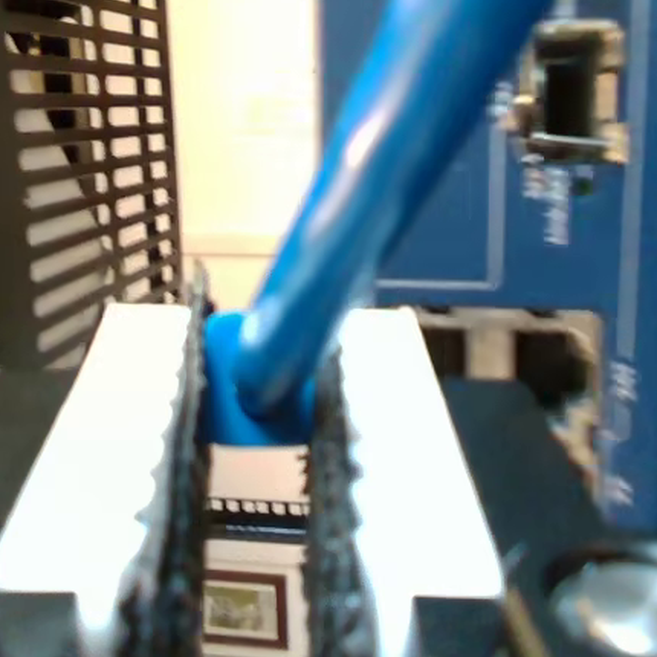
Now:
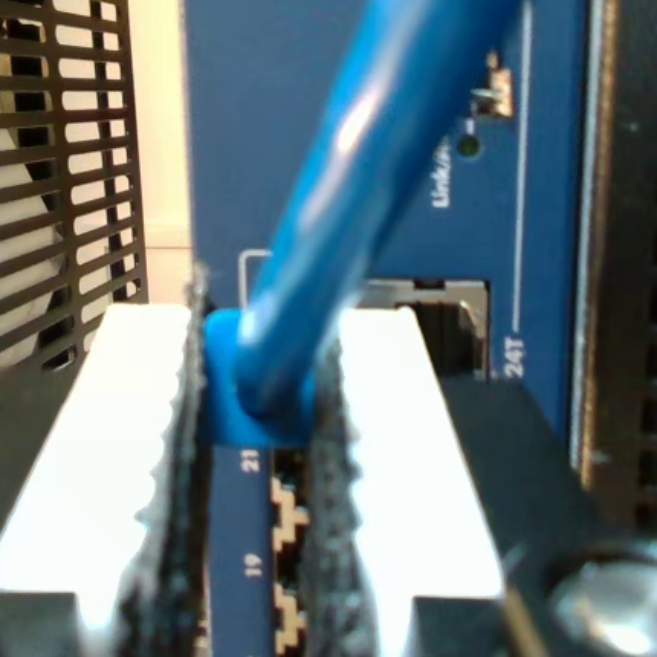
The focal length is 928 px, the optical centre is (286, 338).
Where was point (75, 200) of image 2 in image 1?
[120, 213]
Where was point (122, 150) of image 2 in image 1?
[162, 164]
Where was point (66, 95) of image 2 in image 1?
[111, 111]
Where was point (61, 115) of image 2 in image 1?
[108, 130]
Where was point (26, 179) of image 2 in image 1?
[78, 193]
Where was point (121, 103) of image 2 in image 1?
[161, 117]
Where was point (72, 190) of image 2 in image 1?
[117, 203]
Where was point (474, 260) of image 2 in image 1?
[588, 292]
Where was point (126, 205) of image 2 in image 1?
[164, 218]
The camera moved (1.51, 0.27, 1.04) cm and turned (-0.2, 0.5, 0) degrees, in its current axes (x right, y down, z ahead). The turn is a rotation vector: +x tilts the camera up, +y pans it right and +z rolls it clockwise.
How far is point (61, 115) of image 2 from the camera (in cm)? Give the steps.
Match in image 1: (108, 130)
Lens distortion: small
Without the rotation = (108, 130) rotated by (0.2, -0.5, 0) degrees = (99, 126)
Shift in x = 99 - 61 = 38 px
Pixels from centre = 99 - 286 = -187 px
Depth = (focal length * move right - pixels from centre * move ahead) / shift = (928 * 1.51 - (-187) * 1.04) / 38 = (1401.28 - (-194.48)) / 38 = 1595.76 / 38 = 42.0 cm
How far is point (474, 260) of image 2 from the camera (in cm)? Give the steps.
Match in image 1: (588, 292)
Lens distortion: small
Without the rotation = (588, 292) rotated by (0.2, -0.5, 0) degrees = (579, 289)
Shift in x = 579 - 474 = 105 px
Pixels from centre = 579 - 286 = 293 px
Depth = (focal length * move right - pixels from centre * move ahead) / shift = (928 * 1.51 - 293 * 1.04) / 105 = (1401.28 - 304.72) / 105 = 1096.56 / 105 = 10.4 cm
